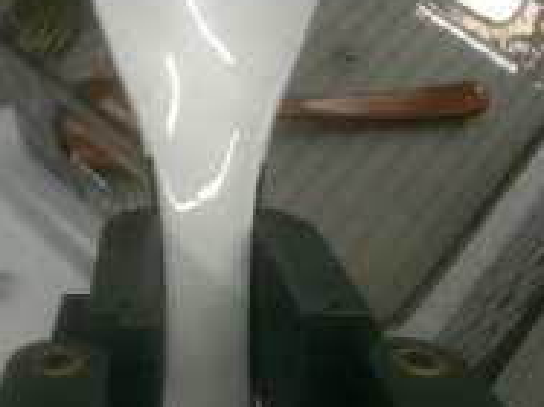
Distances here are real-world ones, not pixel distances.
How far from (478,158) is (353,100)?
0.057m

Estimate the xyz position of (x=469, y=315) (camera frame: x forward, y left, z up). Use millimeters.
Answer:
(224, -64, -37)

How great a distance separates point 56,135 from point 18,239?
5.0cm

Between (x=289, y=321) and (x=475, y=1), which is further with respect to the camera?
(x=475, y=1)

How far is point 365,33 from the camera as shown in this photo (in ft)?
0.993

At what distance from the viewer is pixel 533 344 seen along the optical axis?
250 mm

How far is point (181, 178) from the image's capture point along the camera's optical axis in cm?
8.9

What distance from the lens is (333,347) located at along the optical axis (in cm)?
7.4

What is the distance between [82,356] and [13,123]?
0.211 meters

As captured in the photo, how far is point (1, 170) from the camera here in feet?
0.790

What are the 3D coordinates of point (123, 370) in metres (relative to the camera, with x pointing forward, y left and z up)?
(0.070, 0.017, -0.019)

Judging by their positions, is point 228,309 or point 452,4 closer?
point 228,309

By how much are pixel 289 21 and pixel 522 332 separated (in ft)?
0.358

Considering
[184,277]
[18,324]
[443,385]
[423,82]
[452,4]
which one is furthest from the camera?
[452,4]

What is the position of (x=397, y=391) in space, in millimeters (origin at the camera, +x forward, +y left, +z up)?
(67, -12, -19)

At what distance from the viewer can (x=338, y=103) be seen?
27.3cm

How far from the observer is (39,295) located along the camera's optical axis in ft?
0.728

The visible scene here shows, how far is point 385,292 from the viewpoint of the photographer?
0.248 meters

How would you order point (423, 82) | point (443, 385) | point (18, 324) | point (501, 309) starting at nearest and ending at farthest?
point (443, 385) → point (501, 309) → point (18, 324) → point (423, 82)

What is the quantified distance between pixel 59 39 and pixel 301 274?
0.210 meters

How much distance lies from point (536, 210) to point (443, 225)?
0.035 metres

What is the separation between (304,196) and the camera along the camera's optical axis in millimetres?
259

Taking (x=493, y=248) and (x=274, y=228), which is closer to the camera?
(x=274, y=228)
